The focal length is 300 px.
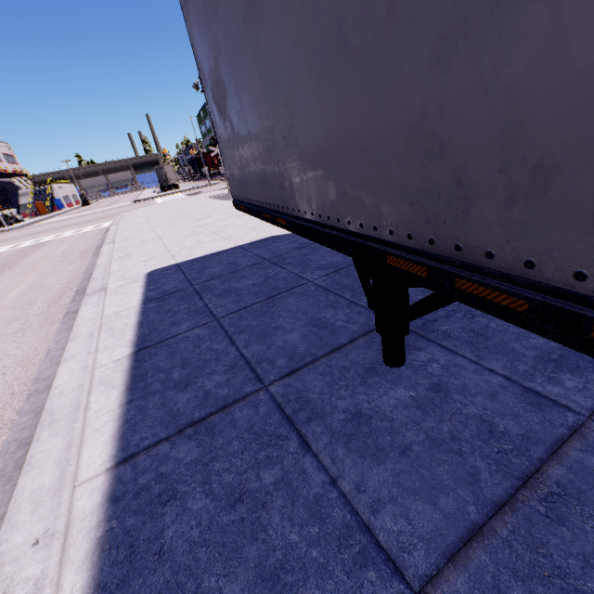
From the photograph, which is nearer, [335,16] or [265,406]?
[335,16]

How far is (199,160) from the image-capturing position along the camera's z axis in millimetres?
69875

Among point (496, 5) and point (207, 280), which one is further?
point (207, 280)

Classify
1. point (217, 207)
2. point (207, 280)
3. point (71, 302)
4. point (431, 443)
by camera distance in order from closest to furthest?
point (431, 443)
point (207, 280)
point (71, 302)
point (217, 207)

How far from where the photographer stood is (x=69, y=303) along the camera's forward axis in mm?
5648

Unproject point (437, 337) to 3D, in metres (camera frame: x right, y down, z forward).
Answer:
(1.10, 0.32, 2.33)

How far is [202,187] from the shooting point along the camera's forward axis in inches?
1453

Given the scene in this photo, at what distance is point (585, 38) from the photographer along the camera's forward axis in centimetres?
60

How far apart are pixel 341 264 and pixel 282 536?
3240mm

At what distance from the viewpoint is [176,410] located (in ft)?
7.02

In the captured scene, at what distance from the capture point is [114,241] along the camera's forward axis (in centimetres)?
969

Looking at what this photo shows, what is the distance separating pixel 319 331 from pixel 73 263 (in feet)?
31.7

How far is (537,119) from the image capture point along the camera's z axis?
72 centimetres

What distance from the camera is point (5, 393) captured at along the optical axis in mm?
3254

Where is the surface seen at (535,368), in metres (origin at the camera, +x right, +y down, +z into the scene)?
(1.51, 0.45, 1.88)

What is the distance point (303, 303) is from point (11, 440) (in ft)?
9.21

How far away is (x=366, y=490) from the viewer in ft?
4.65

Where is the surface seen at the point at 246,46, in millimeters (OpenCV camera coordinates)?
(-372, -1839, 2184)

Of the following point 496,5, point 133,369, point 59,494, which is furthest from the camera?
point 133,369

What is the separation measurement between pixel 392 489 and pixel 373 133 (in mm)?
1611

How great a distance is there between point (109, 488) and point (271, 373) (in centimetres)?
117

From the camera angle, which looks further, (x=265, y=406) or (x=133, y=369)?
(x=133, y=369)

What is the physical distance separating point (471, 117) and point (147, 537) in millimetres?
2133
